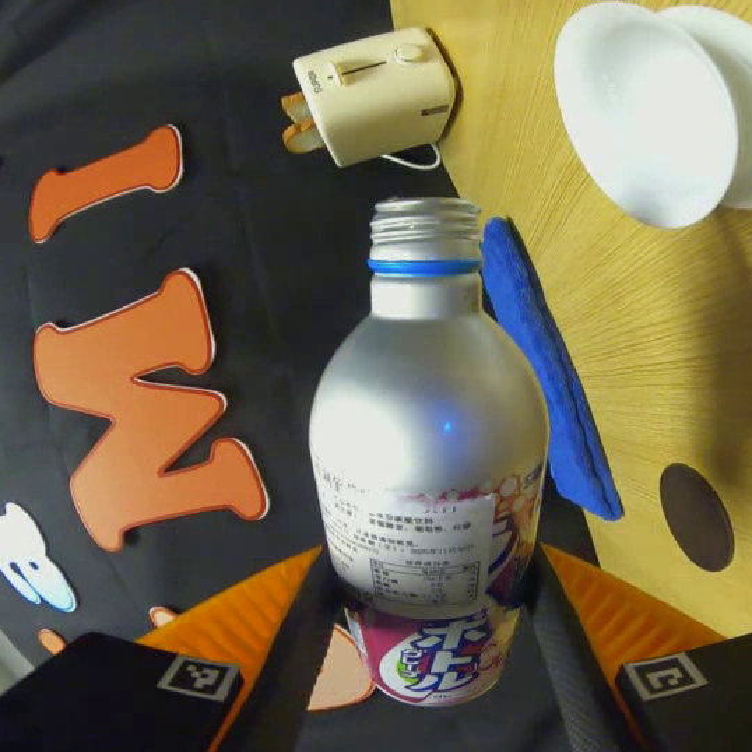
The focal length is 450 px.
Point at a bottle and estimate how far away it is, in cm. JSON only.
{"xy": [427, 406], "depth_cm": 9.2}
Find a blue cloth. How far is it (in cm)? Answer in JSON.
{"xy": [513, 287], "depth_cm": 40.3}
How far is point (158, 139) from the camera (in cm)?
47.2
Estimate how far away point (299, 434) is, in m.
0.498
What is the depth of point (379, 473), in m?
0.092
